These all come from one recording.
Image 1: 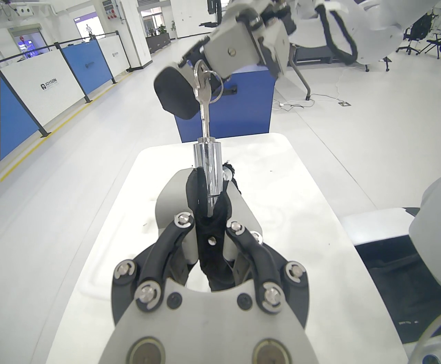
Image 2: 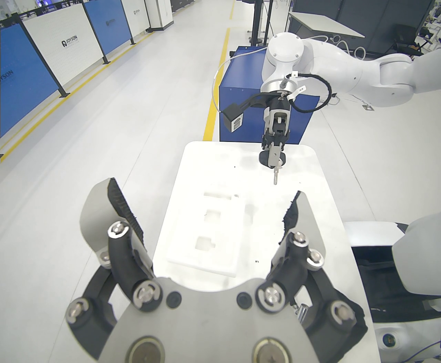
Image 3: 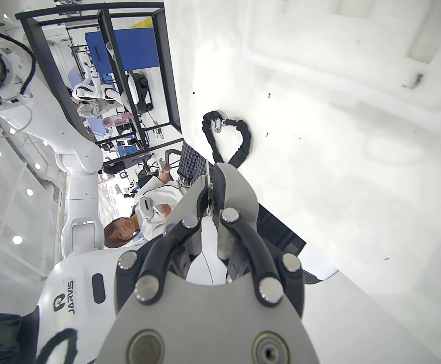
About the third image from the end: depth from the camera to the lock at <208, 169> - 0.4 feet.
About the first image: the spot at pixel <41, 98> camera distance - 8.3 feet.
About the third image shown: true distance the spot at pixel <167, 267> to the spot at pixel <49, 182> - 20.6 feet.
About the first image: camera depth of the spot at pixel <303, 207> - 1.3 feet.
